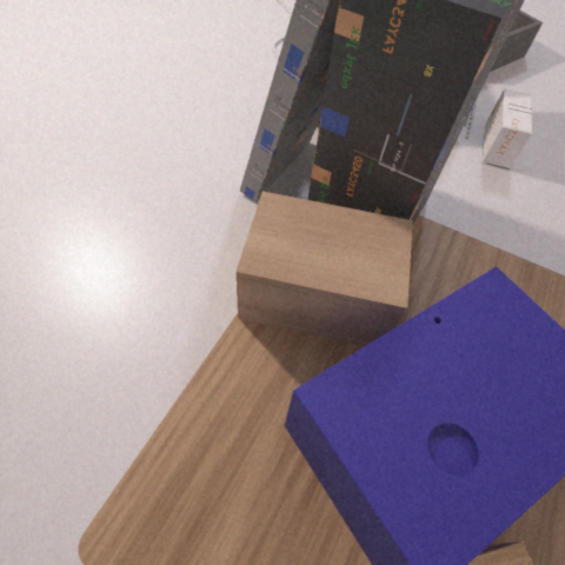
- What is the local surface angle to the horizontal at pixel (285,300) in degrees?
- Roughly 90°.
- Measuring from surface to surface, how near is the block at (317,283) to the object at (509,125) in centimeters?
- Roughly 15.5 cm.
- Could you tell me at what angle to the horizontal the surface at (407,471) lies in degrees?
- Roughly 0°.
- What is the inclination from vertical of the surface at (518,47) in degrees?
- Roughly 0°.
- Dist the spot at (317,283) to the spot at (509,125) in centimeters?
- Roughly 24.0 cm.
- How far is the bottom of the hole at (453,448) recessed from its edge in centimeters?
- Roughly 0.5 cm.
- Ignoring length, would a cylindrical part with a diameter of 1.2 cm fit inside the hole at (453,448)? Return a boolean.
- True
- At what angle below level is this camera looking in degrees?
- Roughly 57°.
